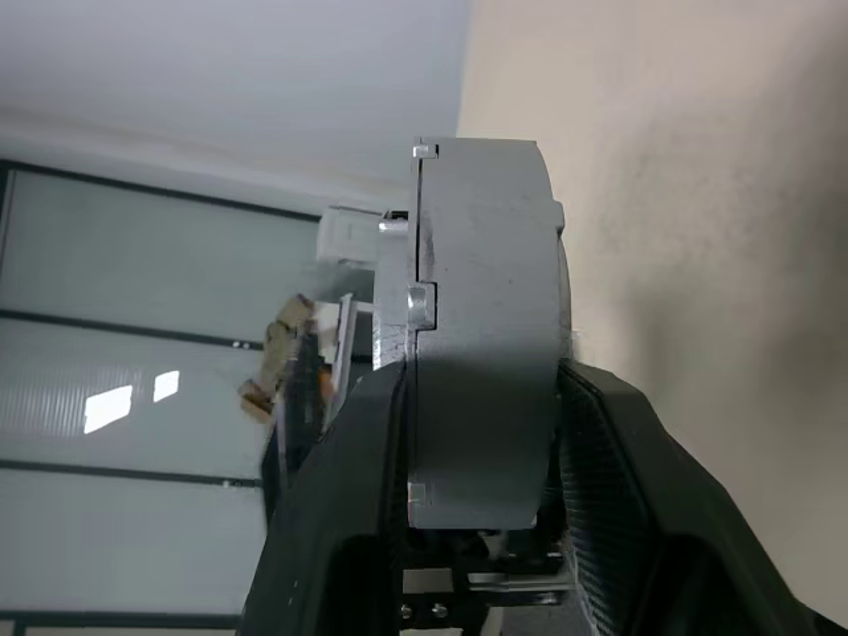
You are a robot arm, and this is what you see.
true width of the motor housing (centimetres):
3.6
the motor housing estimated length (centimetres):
7.8
